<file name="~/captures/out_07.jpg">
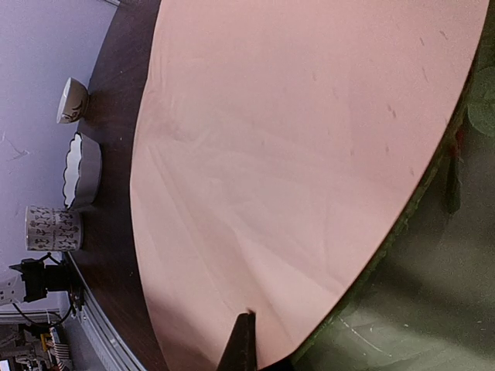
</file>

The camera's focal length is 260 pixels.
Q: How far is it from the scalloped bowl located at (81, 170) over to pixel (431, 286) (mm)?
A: 442
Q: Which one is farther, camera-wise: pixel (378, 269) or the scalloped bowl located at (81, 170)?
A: scalloped bowl located at (81, 170)
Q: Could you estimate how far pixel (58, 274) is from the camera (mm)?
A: 450
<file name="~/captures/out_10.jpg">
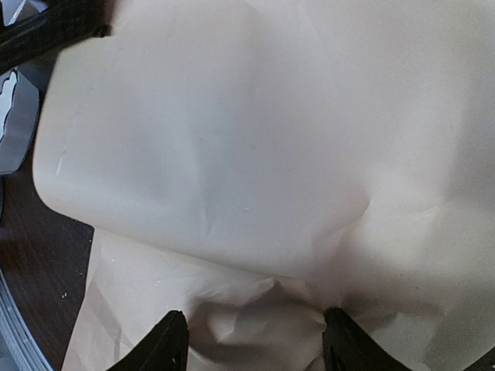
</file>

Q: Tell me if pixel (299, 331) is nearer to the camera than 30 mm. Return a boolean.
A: False
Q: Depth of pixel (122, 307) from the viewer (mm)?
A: 104
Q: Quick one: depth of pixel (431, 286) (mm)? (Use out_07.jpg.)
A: 100
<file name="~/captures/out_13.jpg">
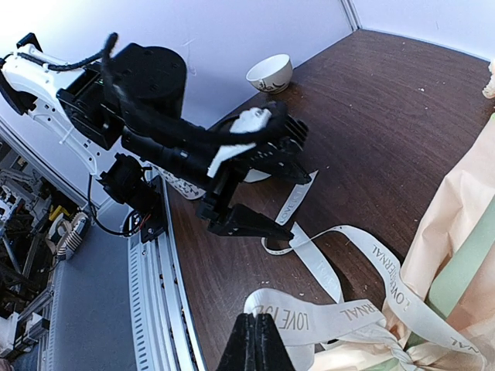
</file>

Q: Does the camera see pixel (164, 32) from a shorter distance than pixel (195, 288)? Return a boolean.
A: False
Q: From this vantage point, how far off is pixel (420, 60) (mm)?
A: 431
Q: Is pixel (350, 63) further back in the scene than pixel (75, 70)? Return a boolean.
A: True
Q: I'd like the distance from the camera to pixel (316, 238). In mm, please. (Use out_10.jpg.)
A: 75
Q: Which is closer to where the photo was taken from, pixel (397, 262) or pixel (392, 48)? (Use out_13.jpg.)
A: pixel (397, 262)
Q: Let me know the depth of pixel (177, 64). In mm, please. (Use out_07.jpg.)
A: 259
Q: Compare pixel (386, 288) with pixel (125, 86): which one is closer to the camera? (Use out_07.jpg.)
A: pixel (386, 288)
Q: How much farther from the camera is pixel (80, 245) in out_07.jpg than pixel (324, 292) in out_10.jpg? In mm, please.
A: 358
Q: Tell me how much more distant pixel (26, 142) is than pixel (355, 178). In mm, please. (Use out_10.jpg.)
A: 153
